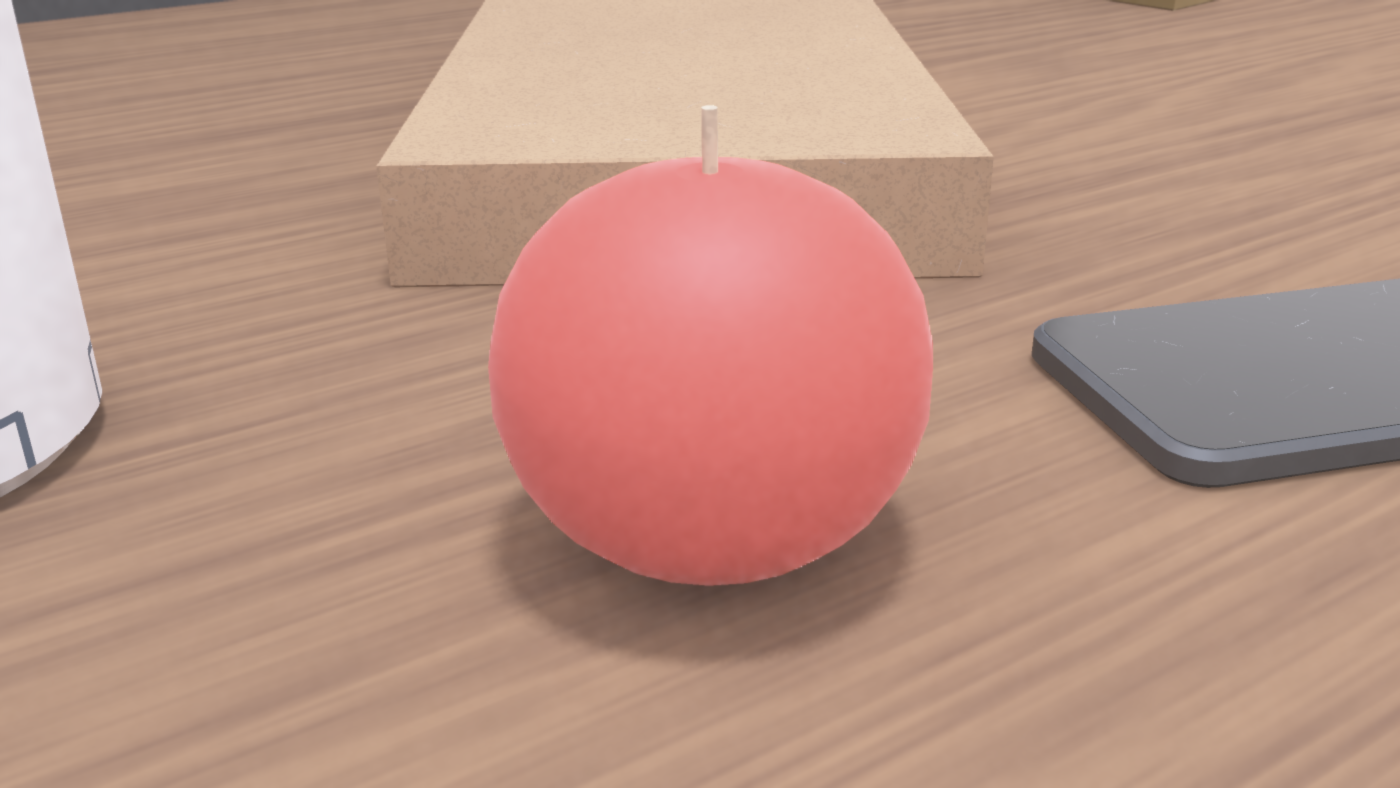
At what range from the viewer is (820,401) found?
191 mm

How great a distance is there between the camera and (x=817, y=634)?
21.3cm

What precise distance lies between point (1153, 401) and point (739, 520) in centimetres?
11.3

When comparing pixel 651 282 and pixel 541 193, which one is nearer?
pixel 651 282

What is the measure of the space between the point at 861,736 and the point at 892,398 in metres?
0.050

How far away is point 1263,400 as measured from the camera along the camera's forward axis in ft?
0.878

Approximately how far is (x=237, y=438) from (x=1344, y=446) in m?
0.220

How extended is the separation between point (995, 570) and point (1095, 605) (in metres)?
0.018

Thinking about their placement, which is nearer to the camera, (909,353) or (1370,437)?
(909,353)

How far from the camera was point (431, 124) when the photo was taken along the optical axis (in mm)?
364

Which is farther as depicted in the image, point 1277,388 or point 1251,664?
point 1277,388

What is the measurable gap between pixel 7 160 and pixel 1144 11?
0.580 meters

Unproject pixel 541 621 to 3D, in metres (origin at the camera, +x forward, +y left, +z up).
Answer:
(0.217, 0.026, -0.037)

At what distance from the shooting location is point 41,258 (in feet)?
0.819

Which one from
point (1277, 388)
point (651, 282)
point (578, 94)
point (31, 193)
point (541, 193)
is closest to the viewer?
point (651, 282)

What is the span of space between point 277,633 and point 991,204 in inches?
10.41

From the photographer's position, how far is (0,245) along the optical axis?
0.780 ft

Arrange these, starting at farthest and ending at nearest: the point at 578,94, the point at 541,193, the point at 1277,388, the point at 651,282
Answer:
the point at 578,94 > the point at 541,193 > the point at 1277,388 > the point at 651,282

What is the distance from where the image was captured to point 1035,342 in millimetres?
300

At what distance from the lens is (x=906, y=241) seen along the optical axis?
13.59 inches

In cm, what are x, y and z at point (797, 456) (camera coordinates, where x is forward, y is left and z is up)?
(19.2, -1.4, -0.9)

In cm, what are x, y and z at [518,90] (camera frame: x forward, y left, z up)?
(39.8, 5.4, 9.1)

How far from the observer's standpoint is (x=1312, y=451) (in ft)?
0.830
